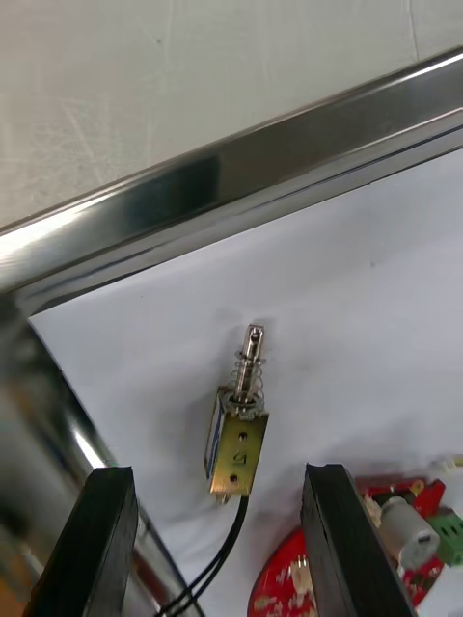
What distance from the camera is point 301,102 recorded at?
0.338 ft

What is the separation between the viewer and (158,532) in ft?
0.446

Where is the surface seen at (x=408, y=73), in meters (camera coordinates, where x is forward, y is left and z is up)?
(0.076, -0.038, 0.046)

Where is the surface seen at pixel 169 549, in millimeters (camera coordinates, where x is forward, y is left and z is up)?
(139, 20, -93)

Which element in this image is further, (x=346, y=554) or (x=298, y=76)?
(x=298, y=76)

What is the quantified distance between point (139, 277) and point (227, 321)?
0.029 metres

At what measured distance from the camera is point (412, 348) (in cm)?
12.8

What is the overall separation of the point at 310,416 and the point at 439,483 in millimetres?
60

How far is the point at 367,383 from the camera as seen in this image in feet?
0.426

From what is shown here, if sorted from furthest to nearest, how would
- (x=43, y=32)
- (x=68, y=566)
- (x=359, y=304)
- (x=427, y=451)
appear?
1. (x=427, y=451)
2. (x=359, y=304)
3. (x=43, y=32)
4. (x=68, y=566)

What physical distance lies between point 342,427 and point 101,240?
0.345 feet

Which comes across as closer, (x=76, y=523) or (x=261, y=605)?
(x=76, y=523)

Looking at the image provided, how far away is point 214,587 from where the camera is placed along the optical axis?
14.8 cm

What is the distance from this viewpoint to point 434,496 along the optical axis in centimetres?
14.3

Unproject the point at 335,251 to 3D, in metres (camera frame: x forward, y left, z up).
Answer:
(0.115, -0.034, 0.015)

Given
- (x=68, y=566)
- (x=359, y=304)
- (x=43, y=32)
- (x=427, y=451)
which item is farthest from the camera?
(x=427, y=451)

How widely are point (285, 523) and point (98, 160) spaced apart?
0.142m

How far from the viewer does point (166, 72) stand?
0.097m

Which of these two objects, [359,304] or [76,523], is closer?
[76,523]

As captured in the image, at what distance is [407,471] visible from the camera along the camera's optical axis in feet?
0.473

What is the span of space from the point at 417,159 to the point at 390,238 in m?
0.024

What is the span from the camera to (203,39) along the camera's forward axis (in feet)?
0.315

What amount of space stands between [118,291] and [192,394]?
0.134ft
